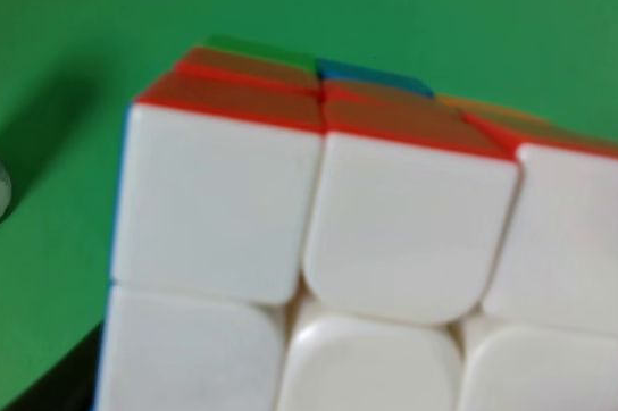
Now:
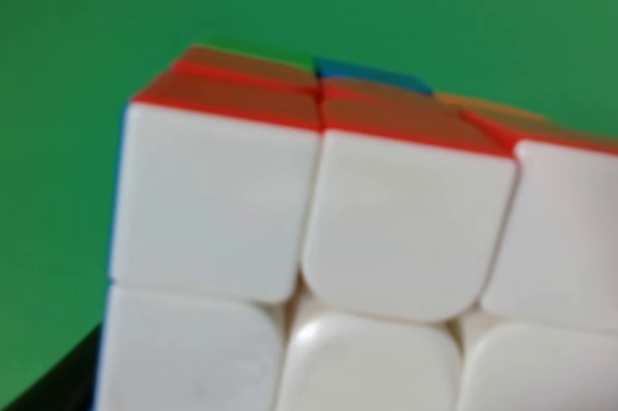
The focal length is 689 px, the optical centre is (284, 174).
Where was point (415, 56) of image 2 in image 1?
out of view
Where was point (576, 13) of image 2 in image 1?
out of view
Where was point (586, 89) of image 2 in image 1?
out of view
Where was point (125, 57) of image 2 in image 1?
out of view
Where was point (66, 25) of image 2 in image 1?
out of view
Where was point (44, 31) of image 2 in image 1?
out of view
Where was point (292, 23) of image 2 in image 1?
out of view
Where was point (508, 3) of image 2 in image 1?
out of view
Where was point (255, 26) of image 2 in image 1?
out of view
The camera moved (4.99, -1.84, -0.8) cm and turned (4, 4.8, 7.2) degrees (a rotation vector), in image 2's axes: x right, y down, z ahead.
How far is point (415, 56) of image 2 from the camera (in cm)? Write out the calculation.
In image 1: out of view, so can't triangulate
Estimated depth ≈ 39.4 cm
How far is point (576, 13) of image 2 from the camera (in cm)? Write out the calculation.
In image 1: out of view, so can't triangulate
Estimated depth ≈ 38.2 cm
